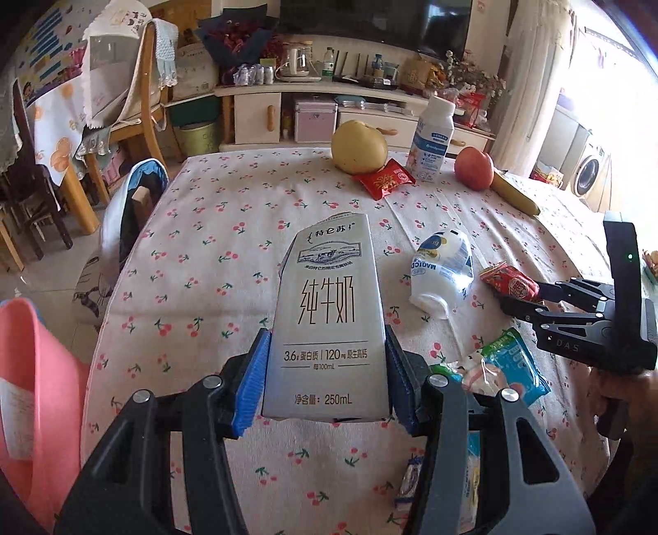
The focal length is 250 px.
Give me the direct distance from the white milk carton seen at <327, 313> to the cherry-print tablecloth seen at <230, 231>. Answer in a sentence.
The distance is about 17.0 centimetres.
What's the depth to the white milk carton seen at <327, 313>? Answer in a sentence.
It's about 11.5 centimetres away.
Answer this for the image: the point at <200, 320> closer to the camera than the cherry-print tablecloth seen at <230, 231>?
Yes.
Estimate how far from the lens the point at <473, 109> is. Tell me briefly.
Maybe 116.4 centimetres.
